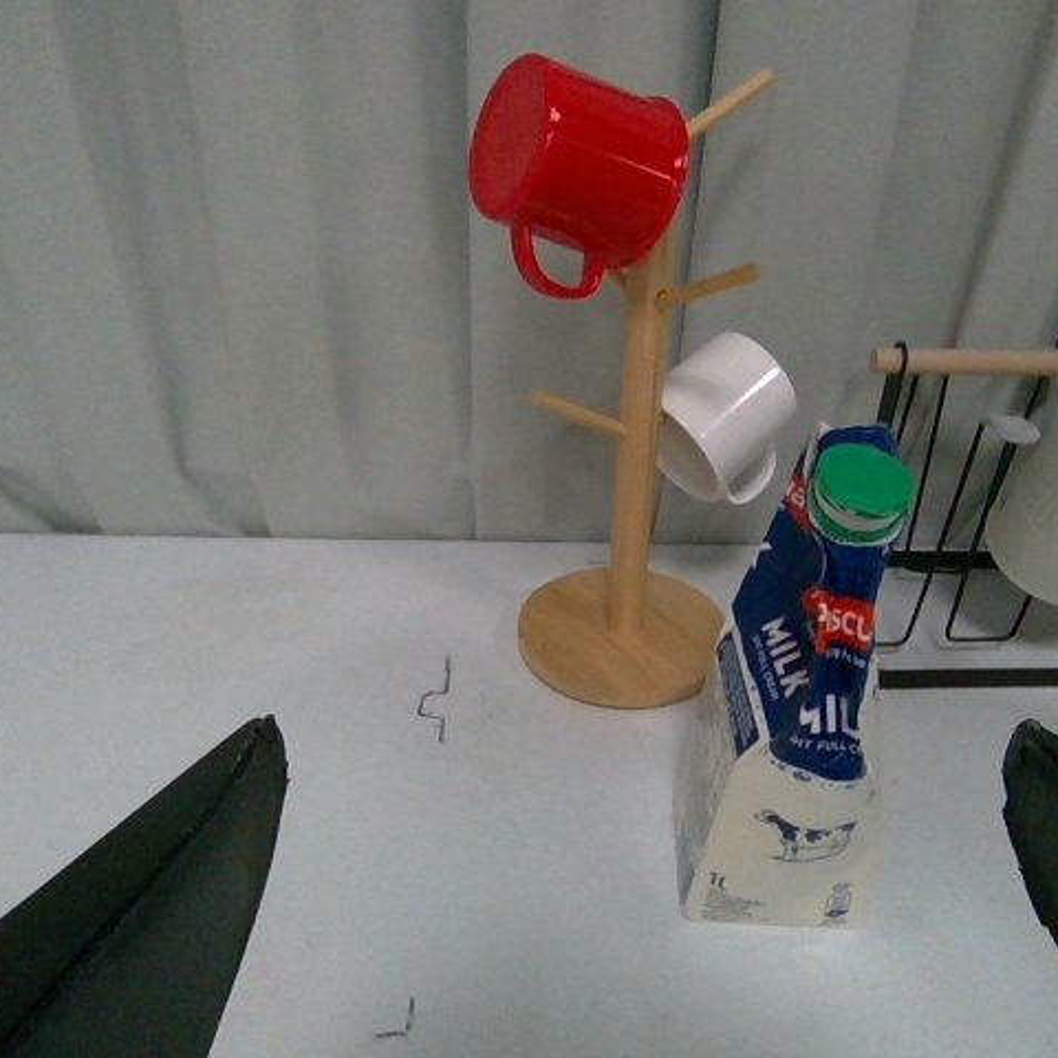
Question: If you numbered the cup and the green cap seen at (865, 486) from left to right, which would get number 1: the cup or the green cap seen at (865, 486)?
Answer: The cup

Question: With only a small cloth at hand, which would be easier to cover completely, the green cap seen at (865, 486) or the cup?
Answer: The green cap

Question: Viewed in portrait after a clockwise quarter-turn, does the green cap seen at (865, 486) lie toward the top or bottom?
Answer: Bottom

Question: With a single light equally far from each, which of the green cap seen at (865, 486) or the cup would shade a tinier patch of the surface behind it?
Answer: The green cap

